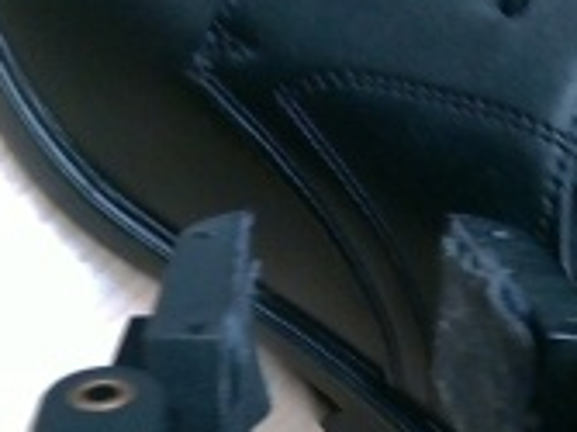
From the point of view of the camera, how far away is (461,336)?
0.098 m

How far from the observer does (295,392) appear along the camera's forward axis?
188mm

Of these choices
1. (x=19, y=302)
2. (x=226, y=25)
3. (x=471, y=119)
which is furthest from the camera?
(x=19, y=302)

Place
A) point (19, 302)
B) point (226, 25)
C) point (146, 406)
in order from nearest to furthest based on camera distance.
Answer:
1. point (146, 406)
2. point (226, 25)
3. point (19, 302)

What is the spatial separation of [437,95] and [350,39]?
0.020m

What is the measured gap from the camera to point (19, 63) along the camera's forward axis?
17.7 cm

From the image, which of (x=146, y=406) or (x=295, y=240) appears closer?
(x=146, y=406)

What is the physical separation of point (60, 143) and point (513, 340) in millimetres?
126

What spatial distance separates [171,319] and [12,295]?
105 millimetres

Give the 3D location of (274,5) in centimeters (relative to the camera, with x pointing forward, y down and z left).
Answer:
(14.4, -3.9, 0.3)

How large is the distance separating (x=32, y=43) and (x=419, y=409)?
0.119 meters

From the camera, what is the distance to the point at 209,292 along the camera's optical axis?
8.5 cm

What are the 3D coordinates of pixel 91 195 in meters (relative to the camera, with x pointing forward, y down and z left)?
(0.176, -0.005, 0.046)

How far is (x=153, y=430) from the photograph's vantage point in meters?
0.066

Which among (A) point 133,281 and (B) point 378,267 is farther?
(A) point 133,281

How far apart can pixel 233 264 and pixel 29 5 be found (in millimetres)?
109

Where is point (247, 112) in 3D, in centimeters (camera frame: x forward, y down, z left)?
(14.6, -2.0, 0.8)

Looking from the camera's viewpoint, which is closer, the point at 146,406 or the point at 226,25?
the point at 146,406

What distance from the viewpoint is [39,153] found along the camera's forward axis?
0.581 ft

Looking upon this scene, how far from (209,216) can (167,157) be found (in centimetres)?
1.5

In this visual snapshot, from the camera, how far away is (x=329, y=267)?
0.147 metres

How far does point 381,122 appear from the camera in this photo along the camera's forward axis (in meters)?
0.133

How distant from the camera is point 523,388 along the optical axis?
7.9cm
